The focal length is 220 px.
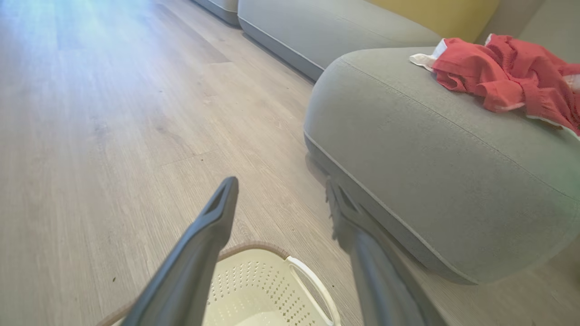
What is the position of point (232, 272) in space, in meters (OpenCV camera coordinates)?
(-0.092, 0.195, 0.369)

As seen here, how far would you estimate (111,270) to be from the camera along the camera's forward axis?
0.42 meters

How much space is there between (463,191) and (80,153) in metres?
0.91

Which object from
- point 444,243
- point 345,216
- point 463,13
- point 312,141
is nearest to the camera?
point 345,216

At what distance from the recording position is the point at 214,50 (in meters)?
1.28

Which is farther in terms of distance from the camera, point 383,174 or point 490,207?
point 383,174

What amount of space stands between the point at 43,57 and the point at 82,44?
19.4 cm

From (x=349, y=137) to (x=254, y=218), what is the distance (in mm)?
310

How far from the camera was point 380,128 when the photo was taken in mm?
468

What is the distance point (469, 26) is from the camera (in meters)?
1.02

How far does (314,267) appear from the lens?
1.625 feet

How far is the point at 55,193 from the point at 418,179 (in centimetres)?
80.9

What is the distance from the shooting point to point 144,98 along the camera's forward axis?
2.703ft

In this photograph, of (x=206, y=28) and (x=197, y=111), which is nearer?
(x=197, y=111)

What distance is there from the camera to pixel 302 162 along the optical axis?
0.74 meters

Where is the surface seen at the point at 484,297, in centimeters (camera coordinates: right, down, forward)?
(48.5, 35.0, 51.5)

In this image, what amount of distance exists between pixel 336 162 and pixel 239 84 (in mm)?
685

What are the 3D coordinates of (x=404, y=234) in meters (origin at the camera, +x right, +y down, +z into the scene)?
(0.265, 0.178, 0.498)

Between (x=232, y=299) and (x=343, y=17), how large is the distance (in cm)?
107.0

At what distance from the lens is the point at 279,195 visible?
2.045 feet

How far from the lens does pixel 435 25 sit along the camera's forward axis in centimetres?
105.7

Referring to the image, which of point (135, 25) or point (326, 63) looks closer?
point (326, 63)

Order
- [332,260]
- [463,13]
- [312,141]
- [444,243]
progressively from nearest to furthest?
[444,243], [332,260], [312,141], [463,13]
